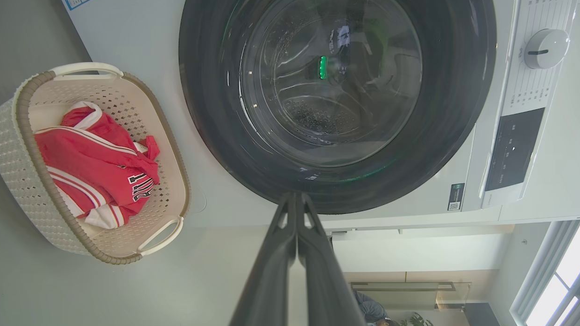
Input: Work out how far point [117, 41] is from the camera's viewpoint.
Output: 375 mm
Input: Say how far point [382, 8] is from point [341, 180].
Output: 301 mm
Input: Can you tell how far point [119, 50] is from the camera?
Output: 382 mm
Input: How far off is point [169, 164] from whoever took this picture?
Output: 445 mm
